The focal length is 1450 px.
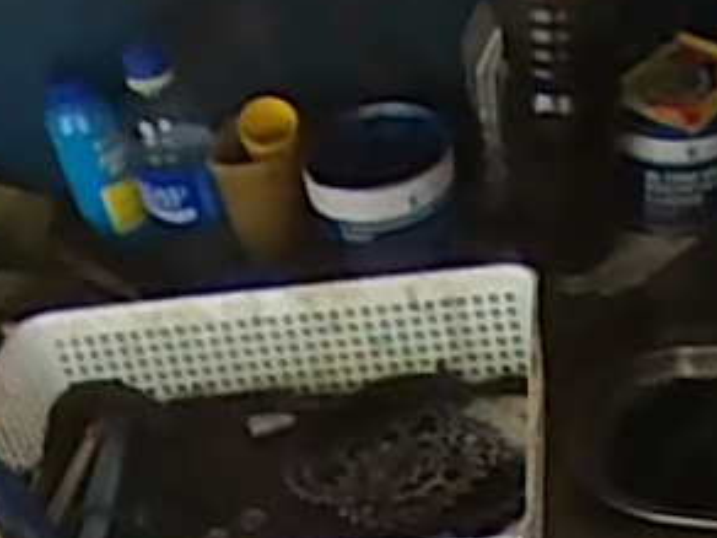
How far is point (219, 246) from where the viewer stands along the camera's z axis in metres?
1.07

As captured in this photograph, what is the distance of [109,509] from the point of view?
834 millimetres

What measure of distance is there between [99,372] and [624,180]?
371 mm

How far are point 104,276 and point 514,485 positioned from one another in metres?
0.36

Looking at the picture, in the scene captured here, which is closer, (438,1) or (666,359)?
(666,359)

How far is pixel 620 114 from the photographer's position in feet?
3.19

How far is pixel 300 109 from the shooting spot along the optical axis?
103.6cm

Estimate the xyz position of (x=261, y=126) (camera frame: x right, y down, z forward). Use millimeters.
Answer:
(-68, -101, 1051)

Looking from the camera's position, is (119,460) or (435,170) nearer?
(119,460)

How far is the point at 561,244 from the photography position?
1.01 meters

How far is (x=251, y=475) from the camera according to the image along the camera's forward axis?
33.55 inches

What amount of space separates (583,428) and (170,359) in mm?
265

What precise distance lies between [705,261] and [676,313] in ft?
0.18

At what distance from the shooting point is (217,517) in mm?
822

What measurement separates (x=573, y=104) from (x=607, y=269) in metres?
0.14

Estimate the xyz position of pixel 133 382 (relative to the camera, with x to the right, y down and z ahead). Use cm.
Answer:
(-14.3, 7.3, 93.5)

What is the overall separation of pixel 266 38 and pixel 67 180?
189mm

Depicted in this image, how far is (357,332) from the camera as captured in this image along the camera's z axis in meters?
0.90

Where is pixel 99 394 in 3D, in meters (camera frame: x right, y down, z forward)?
(-0.163, 0.080, 0.928)

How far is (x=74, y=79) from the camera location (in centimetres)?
100.0
